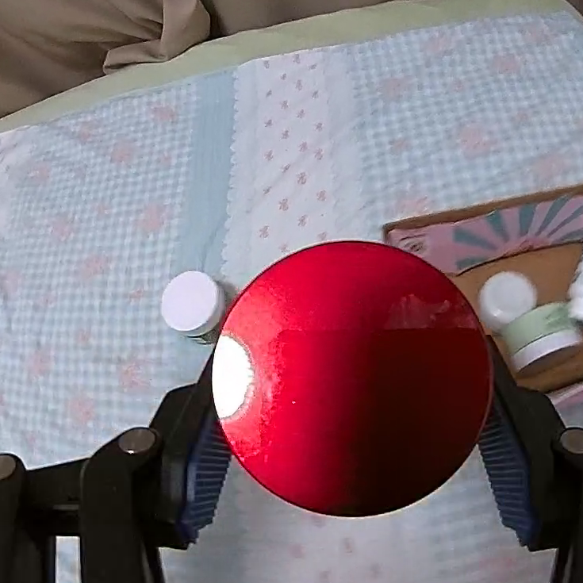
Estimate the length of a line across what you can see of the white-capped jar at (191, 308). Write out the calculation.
Actual span ≈ 6.9 cm
Opposite edges: (180, 334), (207, 273)
Span in the image = sqrt((207 - 180)^2 + (334 - 273)^2) = 67 px
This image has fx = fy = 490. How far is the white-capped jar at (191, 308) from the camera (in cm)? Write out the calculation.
Depth = focal length * actual span / span in the image = 490 * 6.9 / 67 = 50.5 cm
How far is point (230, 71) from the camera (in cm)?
73.0
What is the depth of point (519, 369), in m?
0.387
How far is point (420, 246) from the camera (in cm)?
45.0
